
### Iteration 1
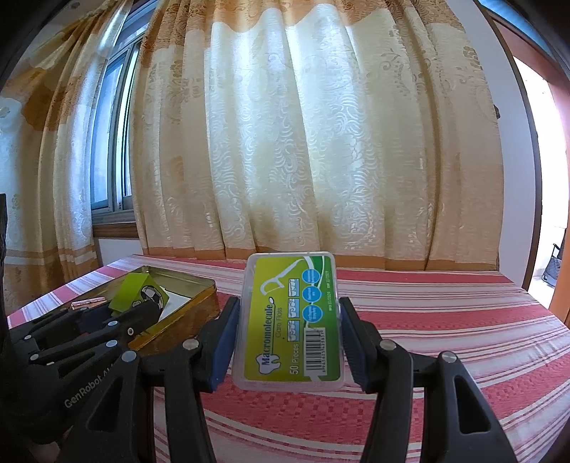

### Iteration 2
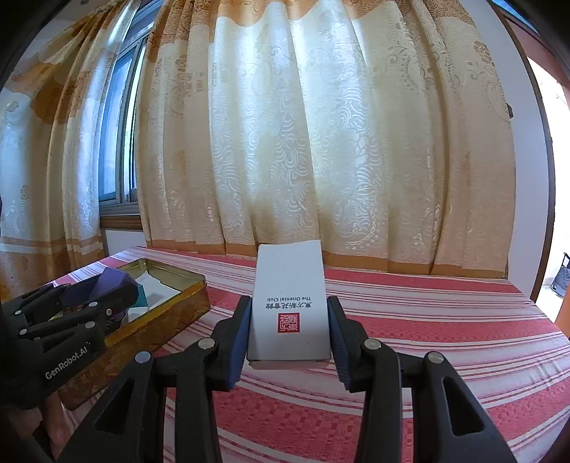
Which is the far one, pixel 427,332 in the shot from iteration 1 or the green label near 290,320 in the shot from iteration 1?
pixel 427,332 in the shot from iteration 1
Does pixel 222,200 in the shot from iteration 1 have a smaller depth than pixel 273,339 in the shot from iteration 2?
No

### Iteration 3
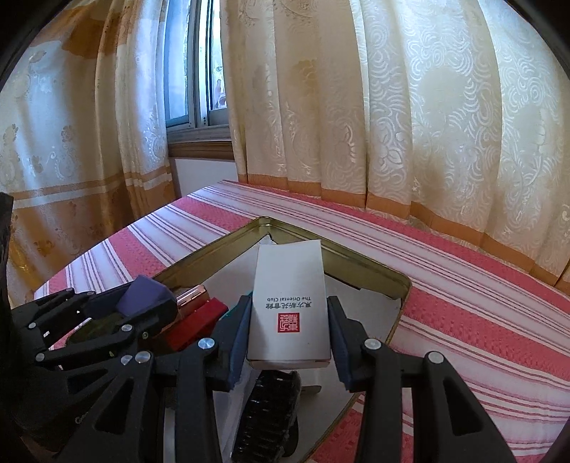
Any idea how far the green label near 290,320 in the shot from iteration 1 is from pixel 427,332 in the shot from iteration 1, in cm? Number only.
25.7
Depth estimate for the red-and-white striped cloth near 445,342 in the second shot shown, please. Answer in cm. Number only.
21.6
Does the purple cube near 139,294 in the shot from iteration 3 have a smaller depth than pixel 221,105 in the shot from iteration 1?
Yes
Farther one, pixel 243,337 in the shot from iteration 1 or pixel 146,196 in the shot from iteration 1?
pixel 146,196 in the shot from iteration 1
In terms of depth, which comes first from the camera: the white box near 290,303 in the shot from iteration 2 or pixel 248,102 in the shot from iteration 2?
white box near 290,303 in the shot from iteration 2
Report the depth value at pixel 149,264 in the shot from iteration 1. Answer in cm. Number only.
54.5
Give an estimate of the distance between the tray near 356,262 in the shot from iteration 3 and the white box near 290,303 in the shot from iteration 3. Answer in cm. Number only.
12.9
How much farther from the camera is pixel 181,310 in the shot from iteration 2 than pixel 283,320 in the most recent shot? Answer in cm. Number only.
15.2
